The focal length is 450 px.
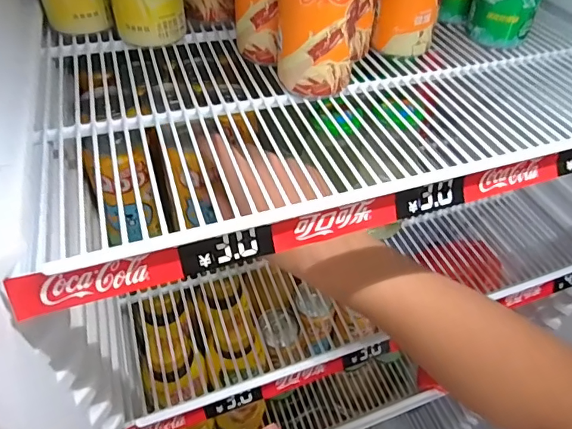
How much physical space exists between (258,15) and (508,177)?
0.216m

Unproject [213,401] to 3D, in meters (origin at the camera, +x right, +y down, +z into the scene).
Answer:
(-0.059, 0.156, 0.397)

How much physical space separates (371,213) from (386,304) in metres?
0.101

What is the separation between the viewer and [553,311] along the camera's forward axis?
1.873ft

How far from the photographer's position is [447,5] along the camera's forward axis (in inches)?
16.77

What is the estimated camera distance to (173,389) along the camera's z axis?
1.602 feet

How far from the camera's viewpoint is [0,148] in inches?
9.55

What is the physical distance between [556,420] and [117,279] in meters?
0.311

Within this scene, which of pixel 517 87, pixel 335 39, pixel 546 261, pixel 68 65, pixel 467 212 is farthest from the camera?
pixel 467 212

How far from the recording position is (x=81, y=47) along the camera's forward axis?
382mm

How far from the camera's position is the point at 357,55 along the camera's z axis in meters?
0.372

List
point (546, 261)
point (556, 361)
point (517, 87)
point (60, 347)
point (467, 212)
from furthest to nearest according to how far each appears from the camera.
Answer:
point (467, 212)
point (546, 261)
point (517, 87)
point (556, 361)
point (60, 347)

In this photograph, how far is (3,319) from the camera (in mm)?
217

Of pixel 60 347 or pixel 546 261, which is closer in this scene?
pixel 60 347

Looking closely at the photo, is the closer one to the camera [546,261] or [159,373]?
[159,373]

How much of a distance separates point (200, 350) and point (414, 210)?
32.9 cm

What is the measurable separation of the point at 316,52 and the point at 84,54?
0.200 metres

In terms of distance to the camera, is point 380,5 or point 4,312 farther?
point 380,5

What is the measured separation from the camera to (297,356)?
510 millimetres

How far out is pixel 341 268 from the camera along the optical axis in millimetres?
341

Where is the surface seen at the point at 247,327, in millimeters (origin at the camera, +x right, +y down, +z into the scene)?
(-42, 127, 529)

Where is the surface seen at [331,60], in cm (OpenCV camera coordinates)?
(3.3, -11.0, 31.4)

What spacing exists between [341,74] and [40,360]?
0.850ft
